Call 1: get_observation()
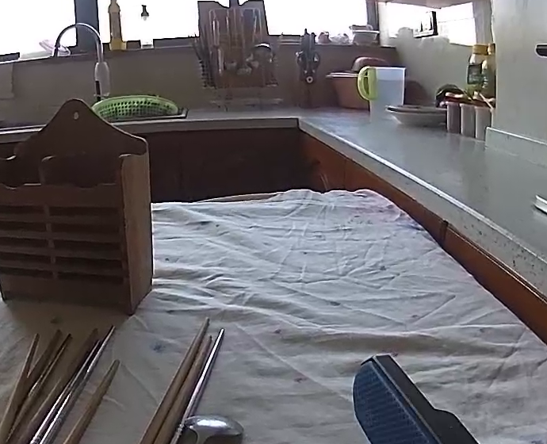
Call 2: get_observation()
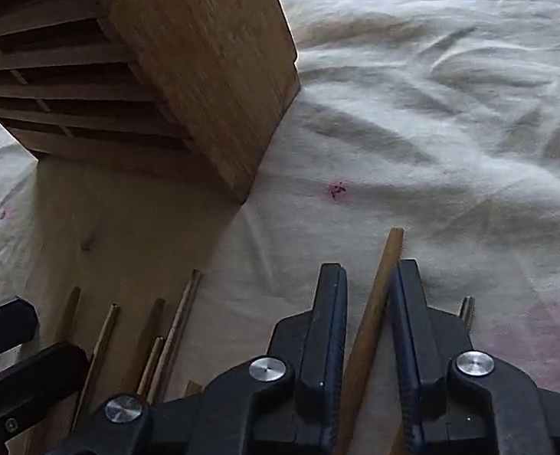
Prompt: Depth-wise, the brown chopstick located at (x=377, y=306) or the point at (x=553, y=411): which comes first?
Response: The point at (x=553, y=411).

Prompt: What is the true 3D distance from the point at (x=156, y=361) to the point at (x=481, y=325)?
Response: Approx. 0.097 meters.

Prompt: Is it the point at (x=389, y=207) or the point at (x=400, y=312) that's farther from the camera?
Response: The point at (x=389, y=207).

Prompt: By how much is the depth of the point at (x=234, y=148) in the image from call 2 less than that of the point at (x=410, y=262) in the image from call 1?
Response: 0.373 meters.

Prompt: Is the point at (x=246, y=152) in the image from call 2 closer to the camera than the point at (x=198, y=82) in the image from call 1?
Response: Yes.

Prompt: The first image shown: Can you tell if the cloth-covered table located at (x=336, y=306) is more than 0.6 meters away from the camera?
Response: No.

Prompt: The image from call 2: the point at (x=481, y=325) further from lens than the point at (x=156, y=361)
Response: No.

